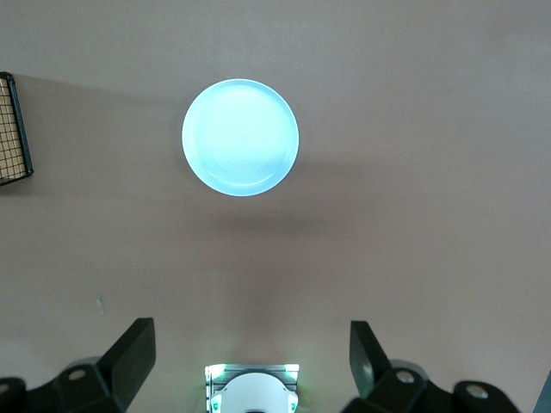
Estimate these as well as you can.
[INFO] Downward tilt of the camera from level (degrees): 72
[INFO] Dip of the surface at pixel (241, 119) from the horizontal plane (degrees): 0
